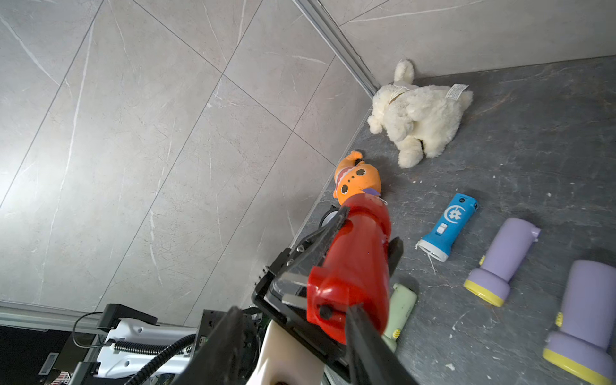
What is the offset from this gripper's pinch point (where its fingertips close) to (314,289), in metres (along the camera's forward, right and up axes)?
(0.003, 0.007, 0.009)

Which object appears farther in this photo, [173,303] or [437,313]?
[173,303]

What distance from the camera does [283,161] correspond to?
0.72 meters

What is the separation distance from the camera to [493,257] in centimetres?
31.4

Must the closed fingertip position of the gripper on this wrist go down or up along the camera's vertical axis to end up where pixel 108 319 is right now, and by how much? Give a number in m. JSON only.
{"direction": "down", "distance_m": 0.113}

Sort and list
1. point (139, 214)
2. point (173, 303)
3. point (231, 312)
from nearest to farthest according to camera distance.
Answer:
point (231, 312) → point (139, 214) → point (173, 303)

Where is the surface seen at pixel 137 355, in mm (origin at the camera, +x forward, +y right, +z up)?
(285, -210, -201)

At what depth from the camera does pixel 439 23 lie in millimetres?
451

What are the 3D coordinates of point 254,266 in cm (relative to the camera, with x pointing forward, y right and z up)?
(80.1, -15.6, -25.6)

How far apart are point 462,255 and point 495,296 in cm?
8.6

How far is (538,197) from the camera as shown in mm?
329

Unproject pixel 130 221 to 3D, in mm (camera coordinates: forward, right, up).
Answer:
(586, -451, -73)

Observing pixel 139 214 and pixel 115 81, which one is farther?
pixel 139 214

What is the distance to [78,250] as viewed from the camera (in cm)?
55.6

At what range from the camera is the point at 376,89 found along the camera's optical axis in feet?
2.50

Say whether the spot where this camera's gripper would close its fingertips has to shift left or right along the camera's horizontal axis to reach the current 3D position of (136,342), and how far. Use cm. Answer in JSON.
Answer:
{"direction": "left", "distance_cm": 21.4}

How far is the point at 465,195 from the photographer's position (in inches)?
14.93

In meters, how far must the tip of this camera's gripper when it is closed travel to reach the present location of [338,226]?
0.07

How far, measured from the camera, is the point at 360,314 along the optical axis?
8.3cm

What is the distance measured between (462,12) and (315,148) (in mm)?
462

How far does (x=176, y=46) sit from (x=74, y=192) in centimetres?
40.5

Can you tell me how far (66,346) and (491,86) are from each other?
1.31 meters

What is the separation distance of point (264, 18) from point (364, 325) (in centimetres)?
69.5

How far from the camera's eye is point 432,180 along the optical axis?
46.6 centimetres

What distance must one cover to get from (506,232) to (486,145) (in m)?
0.17

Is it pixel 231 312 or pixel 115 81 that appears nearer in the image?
pixel 231 312

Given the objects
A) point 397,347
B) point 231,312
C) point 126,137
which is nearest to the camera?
point 231,312
